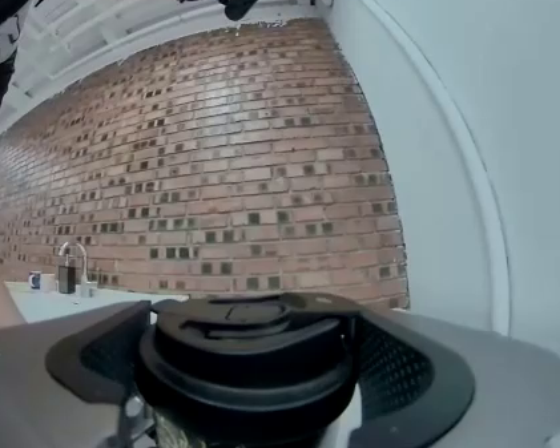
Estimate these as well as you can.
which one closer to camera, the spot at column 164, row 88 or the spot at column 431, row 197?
spot at column 431, row 197
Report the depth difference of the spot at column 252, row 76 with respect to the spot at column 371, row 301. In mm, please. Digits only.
165
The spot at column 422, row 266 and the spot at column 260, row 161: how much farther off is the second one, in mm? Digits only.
151
